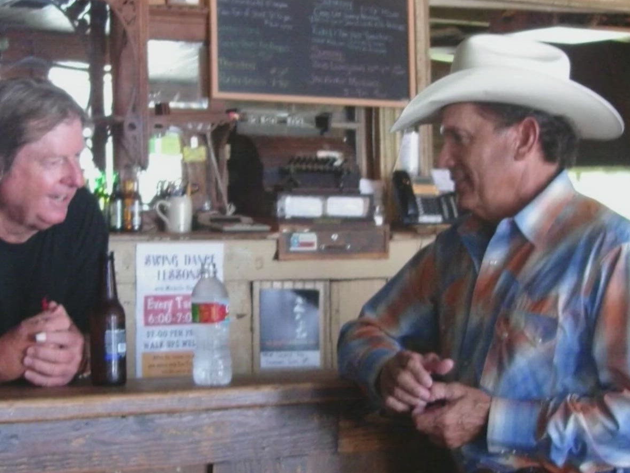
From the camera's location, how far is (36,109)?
2089 millimetres

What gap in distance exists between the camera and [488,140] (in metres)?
1.80

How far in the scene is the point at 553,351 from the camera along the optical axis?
5.23 ft

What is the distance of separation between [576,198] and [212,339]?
0.84 metres

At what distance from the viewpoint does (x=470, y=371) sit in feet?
5.62

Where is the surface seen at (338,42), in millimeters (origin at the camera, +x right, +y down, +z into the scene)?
(111, -929, 4699)

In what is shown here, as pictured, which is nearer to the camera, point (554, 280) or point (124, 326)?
point (554, 280)

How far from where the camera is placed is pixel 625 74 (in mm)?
7320

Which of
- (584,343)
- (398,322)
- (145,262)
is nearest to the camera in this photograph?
(584,343)

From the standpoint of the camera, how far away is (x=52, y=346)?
1.89m

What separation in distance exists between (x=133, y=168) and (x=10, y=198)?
7.31 feet

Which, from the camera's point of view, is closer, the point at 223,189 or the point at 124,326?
the point at 124,326

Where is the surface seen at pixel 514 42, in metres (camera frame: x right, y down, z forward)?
(0.38, -0.37, 1.90)

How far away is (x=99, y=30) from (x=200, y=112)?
628 millimetres

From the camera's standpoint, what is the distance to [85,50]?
444 centimetres

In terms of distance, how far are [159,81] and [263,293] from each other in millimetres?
1100

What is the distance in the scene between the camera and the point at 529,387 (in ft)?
5.26

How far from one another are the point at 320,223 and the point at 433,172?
81 cm

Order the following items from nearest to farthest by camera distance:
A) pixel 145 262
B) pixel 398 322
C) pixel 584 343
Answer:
pixel 584 343, pixel 398 322, pixel 145 262

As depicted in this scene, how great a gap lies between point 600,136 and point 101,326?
1.11 m

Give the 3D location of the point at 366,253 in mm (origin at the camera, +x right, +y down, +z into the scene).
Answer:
(231, 76, 4459)

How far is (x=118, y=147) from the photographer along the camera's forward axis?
4.32m

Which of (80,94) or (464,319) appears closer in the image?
(464,319)
